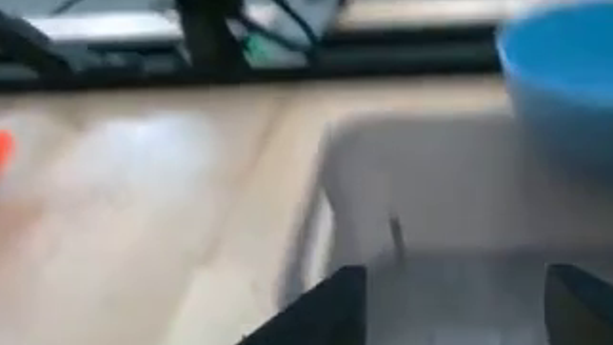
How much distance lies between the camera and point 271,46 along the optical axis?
20.39 inches

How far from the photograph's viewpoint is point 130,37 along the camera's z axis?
1.968 feet

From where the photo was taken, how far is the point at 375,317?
294 mm

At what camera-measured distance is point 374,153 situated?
292 millimetres

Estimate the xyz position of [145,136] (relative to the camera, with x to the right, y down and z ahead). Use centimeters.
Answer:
(-11.7, -2.7, 48.0)

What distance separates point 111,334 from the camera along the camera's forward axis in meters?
0.32

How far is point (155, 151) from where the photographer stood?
45.9 centimetres

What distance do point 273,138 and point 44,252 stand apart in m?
0.16

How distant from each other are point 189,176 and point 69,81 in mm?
195

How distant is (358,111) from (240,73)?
0.369 feet

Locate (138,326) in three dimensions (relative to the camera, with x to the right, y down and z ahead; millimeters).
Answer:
(-82, 77, 319)

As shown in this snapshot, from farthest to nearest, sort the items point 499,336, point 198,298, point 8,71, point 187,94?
point 8,71, point 187,94, point 198,298, point 499,336

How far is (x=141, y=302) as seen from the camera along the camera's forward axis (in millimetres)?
332

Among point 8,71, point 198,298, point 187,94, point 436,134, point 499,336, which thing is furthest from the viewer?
point 8,71

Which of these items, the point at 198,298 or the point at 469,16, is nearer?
the point at 198,298

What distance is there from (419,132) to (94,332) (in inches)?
7.46

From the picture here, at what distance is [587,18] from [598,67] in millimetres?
33

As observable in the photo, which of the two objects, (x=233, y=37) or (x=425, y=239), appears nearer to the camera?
(x=425, y=239)

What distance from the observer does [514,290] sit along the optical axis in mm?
289

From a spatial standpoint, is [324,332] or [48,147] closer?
[324,332]

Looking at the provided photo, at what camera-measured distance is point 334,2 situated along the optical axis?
593mm

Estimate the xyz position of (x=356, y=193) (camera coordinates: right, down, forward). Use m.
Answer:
(0.025, 0.010, 0.294)

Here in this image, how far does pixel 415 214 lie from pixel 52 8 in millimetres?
3354
